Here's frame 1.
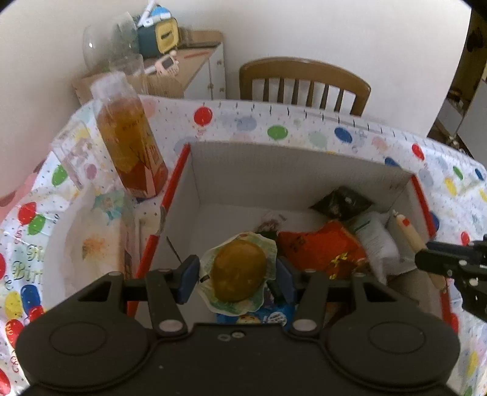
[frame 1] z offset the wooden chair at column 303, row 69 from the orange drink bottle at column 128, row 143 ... 38.5 cm
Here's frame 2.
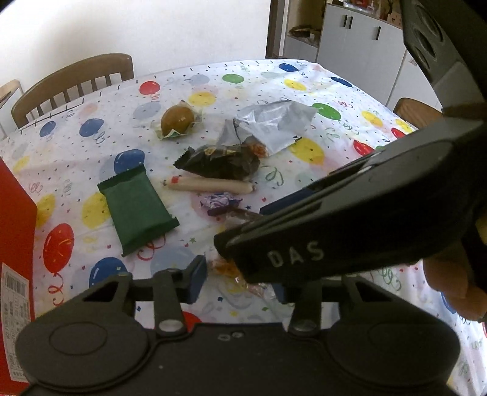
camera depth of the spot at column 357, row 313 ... 6.0 cm
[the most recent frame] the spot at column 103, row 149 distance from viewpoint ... 24.3 cm
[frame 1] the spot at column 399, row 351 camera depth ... 3.8 cm
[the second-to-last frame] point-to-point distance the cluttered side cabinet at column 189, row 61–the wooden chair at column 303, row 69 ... 37.4 cm
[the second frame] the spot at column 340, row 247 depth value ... 5.3 cm
